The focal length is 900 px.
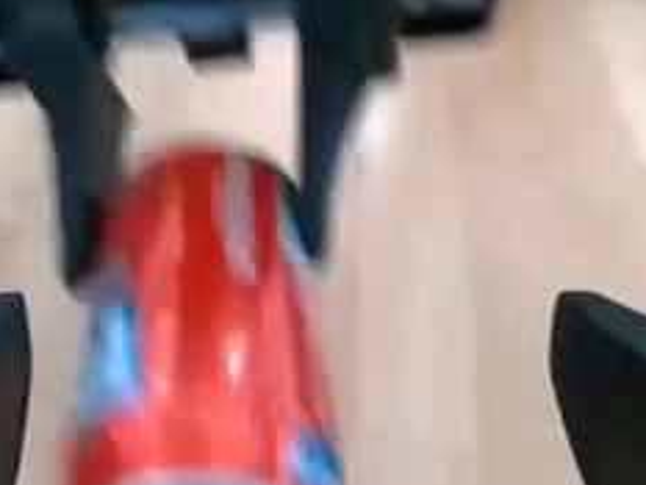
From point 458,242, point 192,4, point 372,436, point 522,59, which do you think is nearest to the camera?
point 192,4

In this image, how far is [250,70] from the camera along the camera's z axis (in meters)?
0.47

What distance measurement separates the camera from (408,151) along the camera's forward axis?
44.0 centimetres

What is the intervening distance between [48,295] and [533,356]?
0.19 metres

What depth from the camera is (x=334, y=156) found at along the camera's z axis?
0.25 metres

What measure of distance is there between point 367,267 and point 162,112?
0.13 meters

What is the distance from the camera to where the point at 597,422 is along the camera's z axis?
4.03 inches

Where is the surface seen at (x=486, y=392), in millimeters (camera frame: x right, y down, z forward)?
(58, 54, 343)

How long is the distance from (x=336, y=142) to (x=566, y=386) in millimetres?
145

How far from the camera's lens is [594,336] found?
0.10 meters

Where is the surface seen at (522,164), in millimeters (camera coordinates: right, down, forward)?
(95, -38, 449)

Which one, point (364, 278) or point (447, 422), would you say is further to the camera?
point (364, 278)

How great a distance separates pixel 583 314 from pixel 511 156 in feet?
1.17

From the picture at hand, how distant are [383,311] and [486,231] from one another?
74 mm

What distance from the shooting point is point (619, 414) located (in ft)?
0.32

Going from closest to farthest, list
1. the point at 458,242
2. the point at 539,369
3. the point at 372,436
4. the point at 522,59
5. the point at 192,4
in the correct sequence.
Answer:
the point at 192,4, the point at 372,436, the point at 539,369, the point at 458,242, the point at 522,59

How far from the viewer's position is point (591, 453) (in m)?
0.10

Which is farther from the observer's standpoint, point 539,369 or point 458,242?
point 458,242

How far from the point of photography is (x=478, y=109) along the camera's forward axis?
476 millimetres

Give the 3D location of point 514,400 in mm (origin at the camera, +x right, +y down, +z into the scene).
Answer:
(68, 57, 343)

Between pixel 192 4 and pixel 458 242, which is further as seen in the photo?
pixel 458 242

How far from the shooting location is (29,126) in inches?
15.89
